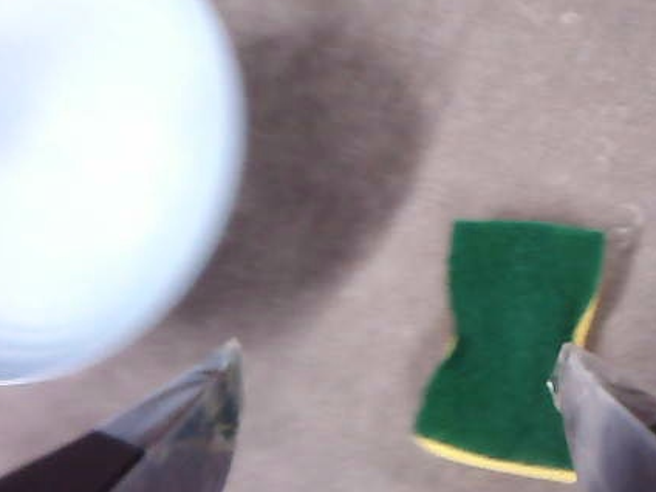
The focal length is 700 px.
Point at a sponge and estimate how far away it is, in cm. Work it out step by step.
Position in the image: (523, 276)
Opposite edges: (493, 469), (524, 222)
Apparent size = √((524 − 493)² + (469 − 222)²) = 249 px
Real size ≈ 10.4 cm
Depth = focal length × real size ÷ apparent size = 700 × 10.4 ÷ 249 = 29.2 cm
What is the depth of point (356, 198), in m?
0.375
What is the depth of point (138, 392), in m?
0.364
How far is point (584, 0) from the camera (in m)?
0.385
